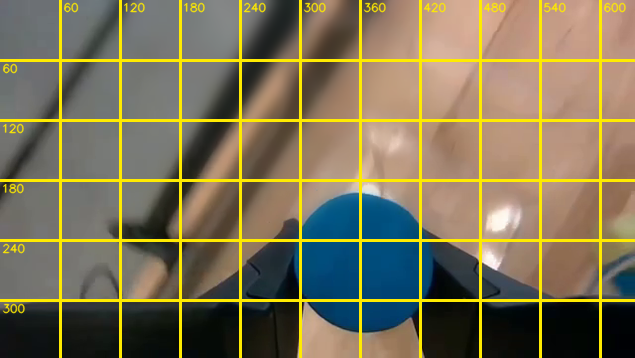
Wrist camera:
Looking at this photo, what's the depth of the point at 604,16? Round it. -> 23 centimetres
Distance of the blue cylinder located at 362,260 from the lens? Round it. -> 7 centimetres
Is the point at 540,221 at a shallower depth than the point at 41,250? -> yes
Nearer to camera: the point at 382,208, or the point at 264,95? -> the point at 382,208
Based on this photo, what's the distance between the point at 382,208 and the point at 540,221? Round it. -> 20 centimetres
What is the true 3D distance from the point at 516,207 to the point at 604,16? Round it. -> 16 centimetres
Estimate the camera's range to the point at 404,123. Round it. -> 25 centimetres
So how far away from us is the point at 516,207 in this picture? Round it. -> 22 centimetres
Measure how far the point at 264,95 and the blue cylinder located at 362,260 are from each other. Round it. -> 20 centimetres
